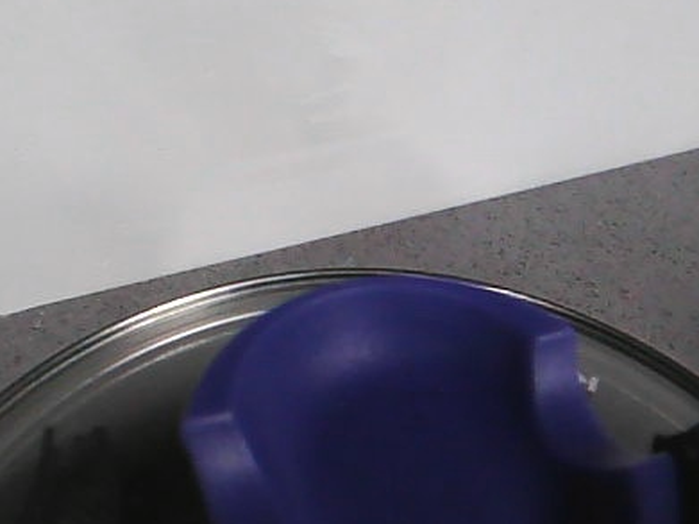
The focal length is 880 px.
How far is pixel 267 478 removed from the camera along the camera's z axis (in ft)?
0.34

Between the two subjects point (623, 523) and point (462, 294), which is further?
point (462, 294)

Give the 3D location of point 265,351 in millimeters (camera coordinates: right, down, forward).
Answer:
(-11, 12, 117)

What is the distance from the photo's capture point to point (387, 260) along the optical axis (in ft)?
1.42

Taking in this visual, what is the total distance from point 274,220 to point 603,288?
0.16 meters

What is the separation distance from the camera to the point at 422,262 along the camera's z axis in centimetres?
43.3

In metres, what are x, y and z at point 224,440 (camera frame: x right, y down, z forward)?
(-0.015, 0.021, 0.106)

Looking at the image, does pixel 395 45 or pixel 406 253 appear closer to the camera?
pixel 395 45

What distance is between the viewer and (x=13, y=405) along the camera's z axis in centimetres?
16.8

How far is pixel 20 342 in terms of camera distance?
1.245ft

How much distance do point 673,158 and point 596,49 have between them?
11.4 centimetres

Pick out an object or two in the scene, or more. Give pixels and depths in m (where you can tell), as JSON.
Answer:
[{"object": "blue knob", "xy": [422, 490], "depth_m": 0.112}, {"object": "glass lid", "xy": [83, 369]}]

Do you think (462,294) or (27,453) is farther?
(27,453)

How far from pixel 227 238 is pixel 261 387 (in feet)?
1.01

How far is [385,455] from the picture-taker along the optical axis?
11.5 centimetres

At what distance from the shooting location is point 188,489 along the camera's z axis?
6.76 inches

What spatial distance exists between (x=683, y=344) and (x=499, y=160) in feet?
0.44

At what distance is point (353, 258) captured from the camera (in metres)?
0.43
